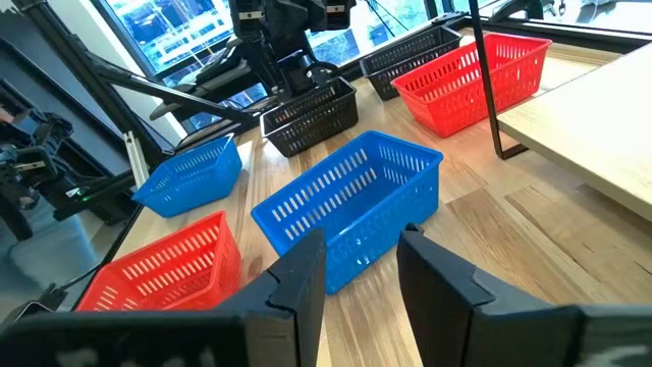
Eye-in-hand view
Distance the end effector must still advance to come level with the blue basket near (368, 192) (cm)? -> roughly 24.8 cm
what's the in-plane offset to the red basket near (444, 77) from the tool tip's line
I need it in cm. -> right by 14.6 cm, up by 3.3 cm
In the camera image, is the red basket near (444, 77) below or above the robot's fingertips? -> above
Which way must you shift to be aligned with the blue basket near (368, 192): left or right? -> right
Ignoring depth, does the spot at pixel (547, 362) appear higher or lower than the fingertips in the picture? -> lower
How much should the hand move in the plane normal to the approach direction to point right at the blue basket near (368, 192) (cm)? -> right by 3.0 cm, down by 8.2 cm
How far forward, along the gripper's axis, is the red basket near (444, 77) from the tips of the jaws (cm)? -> roughly 38.8 cm
